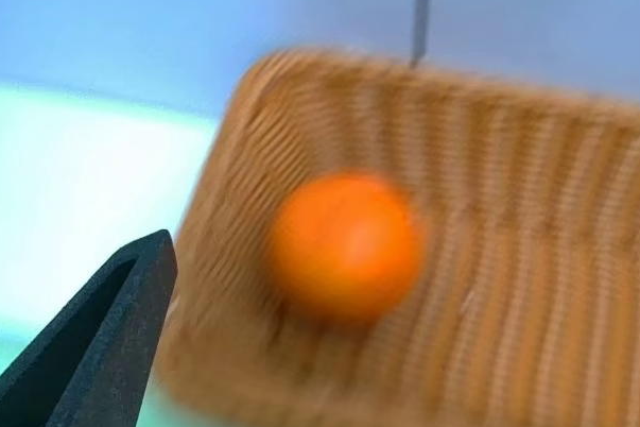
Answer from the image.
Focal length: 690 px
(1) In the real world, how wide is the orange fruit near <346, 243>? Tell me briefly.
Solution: Probably around 3.0 inches.
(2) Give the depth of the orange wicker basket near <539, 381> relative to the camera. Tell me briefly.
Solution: 14.2 inches, roughly.
